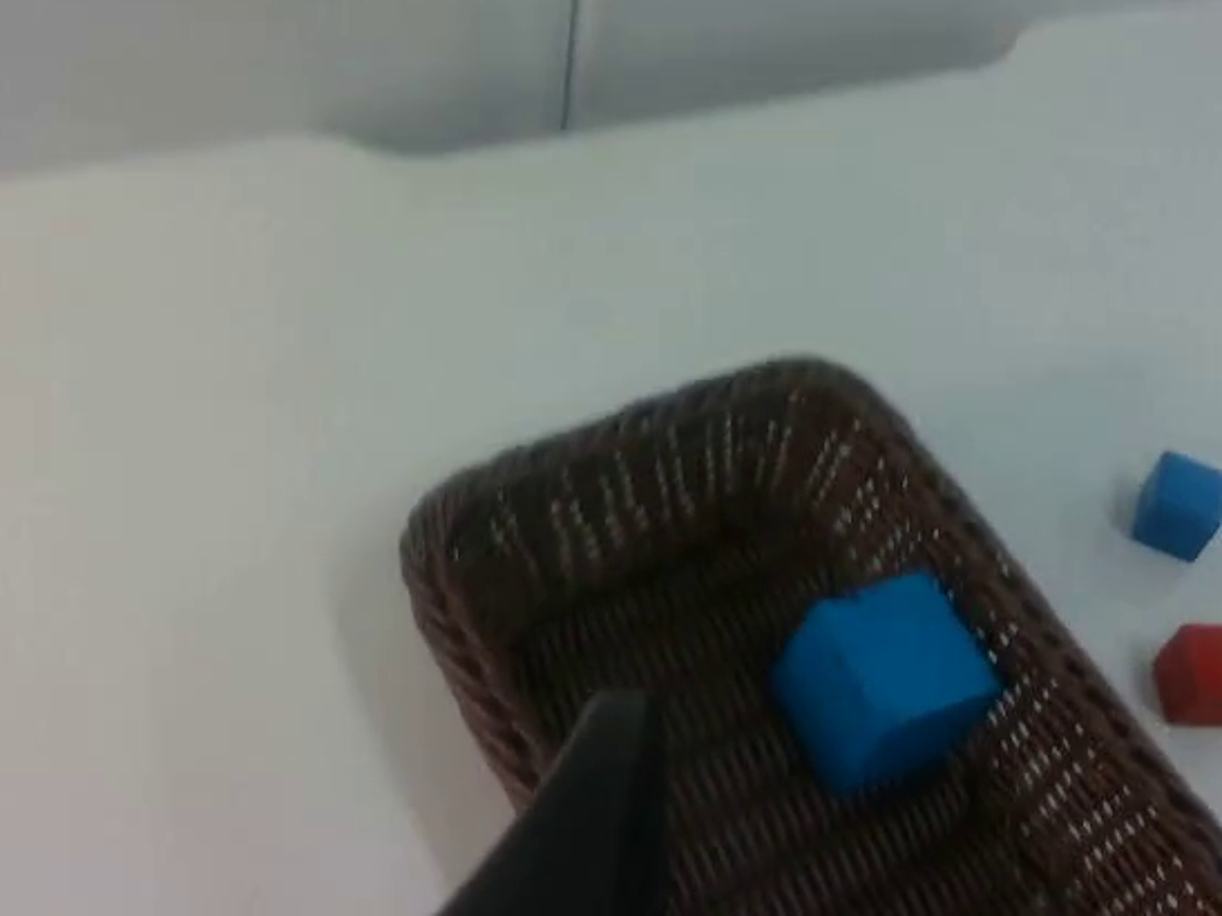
the small red cube at column 1209, row 671 depth from viewpoint:
520 millimeters
the basket depth from viewpoint:
527 millimeters
the small blue cube at column 885, row 682 depth from viewpoint:
452 millimeters
